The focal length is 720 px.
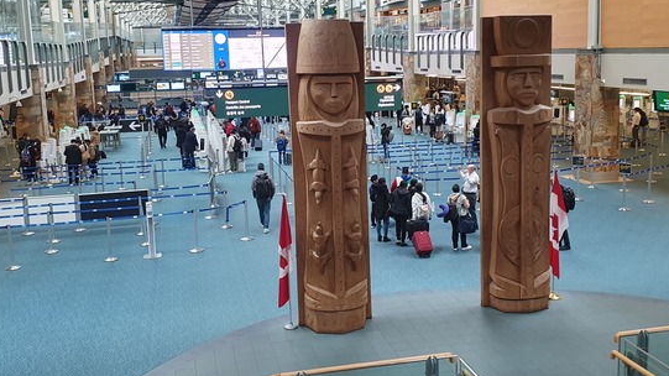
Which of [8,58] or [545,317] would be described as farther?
[8,58]

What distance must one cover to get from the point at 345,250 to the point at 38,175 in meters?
16.1

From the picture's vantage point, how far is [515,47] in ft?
33.0

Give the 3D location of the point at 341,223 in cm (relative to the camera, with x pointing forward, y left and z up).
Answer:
(979, -10, -48)

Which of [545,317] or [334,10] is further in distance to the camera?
[334,10]

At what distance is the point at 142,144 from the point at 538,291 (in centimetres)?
1904

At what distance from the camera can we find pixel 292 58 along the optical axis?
32.2 feet

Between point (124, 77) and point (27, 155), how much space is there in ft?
75.2

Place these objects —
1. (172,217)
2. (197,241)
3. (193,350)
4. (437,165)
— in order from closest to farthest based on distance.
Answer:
1. (193,350)
2. (197,241)
3. (172,217)
4. (437,165)

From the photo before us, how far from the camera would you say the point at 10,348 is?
10079 millimetres

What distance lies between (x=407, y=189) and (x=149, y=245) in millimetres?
5439

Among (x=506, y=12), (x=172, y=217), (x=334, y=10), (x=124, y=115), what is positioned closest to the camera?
(x=172, y=217)

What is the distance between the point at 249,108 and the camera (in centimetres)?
1690

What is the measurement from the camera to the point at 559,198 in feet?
35.8

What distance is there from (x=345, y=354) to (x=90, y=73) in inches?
1446

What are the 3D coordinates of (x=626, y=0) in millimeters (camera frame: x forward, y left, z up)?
(19350, -7998, 5134)

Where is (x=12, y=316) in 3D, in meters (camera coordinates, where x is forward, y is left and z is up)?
(11.40, 5.03, -2.00)

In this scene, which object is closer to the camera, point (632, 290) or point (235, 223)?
point (632, 290)

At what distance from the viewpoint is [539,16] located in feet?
33.3

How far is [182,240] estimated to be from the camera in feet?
52.2

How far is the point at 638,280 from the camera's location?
1213 cm

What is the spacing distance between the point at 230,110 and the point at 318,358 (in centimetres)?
928

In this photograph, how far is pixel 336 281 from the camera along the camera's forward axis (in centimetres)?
986
